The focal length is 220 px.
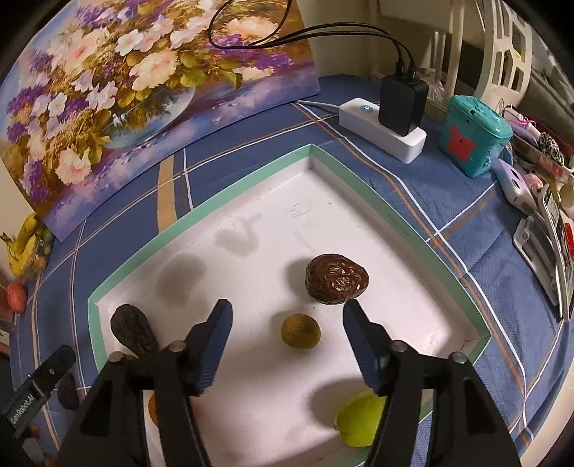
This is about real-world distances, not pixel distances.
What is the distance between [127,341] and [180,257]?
98mm

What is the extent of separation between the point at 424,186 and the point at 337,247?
0.13 m

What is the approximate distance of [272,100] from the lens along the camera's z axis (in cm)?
30.2

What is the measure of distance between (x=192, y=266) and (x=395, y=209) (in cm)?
19.8

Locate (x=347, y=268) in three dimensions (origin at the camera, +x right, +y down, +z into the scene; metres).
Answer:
(0.040, 0.014, 0.141)

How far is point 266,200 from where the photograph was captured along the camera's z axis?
0.21 m

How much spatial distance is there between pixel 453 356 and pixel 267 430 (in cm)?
13.5

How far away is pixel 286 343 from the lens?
0.14 m

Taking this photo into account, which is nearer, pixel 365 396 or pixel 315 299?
pixel 365 396

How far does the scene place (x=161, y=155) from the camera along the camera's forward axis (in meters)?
0.29

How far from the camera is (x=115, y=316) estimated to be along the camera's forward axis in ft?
0.48

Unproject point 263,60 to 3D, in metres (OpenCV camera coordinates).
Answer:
(-0.035, -0.285, 0.248)

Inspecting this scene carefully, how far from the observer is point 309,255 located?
0.585 feet

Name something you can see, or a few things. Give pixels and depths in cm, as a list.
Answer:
- tray [229,200]: 19.8 cm
- small olive fruit [300,330]: 13.4 cm

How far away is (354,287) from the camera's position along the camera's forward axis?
140 millimetres

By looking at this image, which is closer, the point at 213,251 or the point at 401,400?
the point at 401,400

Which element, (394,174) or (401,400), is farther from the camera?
(394,174)

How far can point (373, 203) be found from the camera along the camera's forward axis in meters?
0.17
